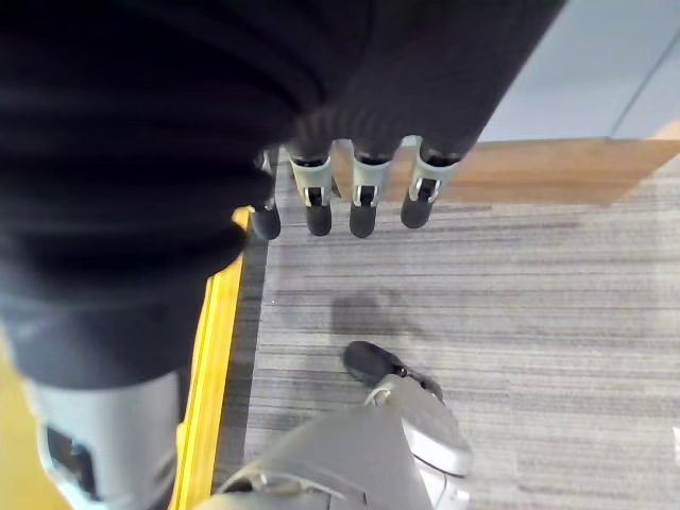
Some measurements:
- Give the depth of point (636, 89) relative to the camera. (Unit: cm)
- roughly 37.4 centimeters
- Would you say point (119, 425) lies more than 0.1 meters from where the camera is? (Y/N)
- N
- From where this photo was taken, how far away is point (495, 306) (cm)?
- roughly 59.9 centimeters
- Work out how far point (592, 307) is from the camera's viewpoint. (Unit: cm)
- roughly 56.6 centimeters
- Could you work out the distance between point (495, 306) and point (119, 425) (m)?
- roughly 0.636 meters
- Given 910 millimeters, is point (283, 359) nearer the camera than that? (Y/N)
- Y
